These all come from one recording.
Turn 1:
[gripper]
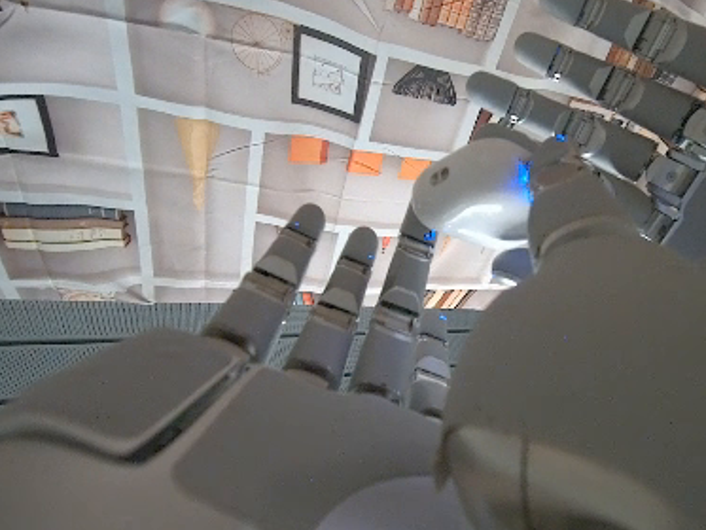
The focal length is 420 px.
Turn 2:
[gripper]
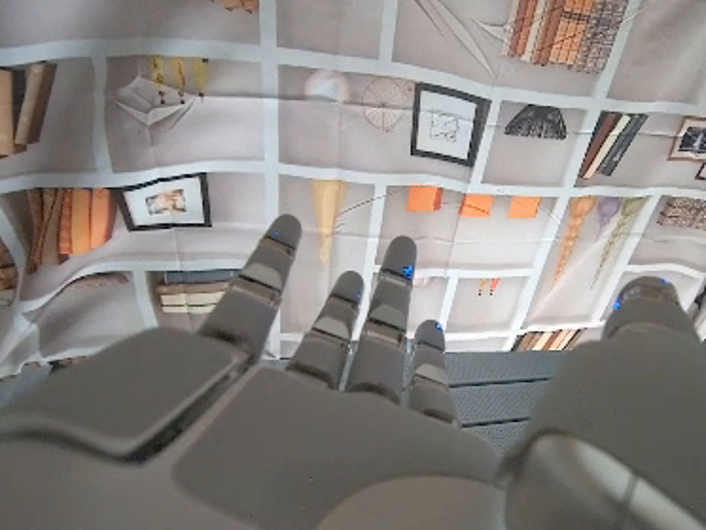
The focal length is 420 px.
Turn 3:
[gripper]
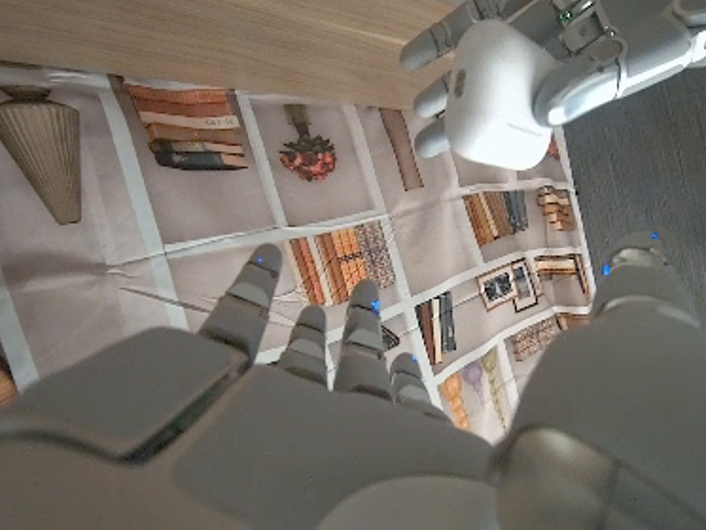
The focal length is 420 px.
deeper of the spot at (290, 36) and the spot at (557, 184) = spot at (557, 184)
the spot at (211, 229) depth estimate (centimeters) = 59
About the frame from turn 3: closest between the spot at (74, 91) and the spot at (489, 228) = spot at (74, 91)
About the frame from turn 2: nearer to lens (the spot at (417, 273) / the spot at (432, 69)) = spot at (432, 69)
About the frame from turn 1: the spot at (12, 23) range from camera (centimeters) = 51
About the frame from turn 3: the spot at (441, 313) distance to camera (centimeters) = 76
